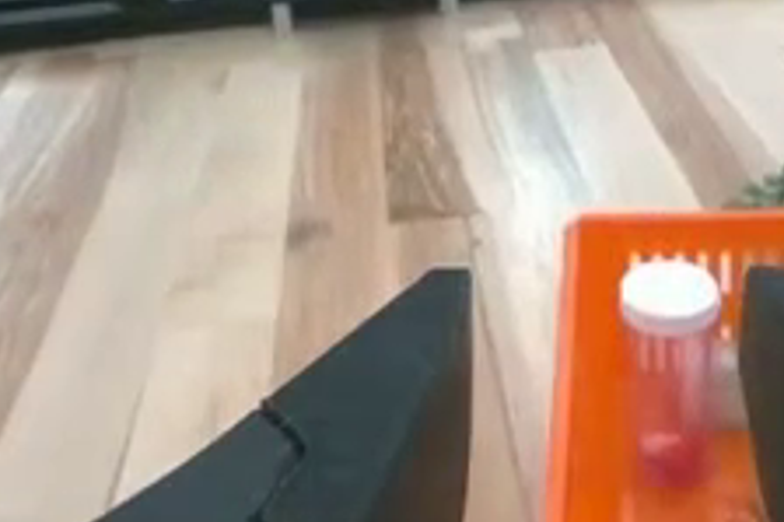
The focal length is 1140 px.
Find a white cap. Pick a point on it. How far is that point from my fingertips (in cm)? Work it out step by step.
Where the fingertips would meet: at (609, 307), depth ≈ 10.9 cm
White cap: at (673, 296), depth ≈ 30.6 cm
Forward = object depth − fingertip depth = 30.6 − 10.9 = 19.7 cm
Right of the fingertips ≈ 3.6 cm
Down from the fingertips ≈ 3.1 cm
Straight-line distance = √(forward² + right² + down²) = √(19.7² + 3.6² + 3.1²) = 20.3 cm
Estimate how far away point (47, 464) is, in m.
0.36
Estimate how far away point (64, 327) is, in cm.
43.1
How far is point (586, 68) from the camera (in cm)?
63.4
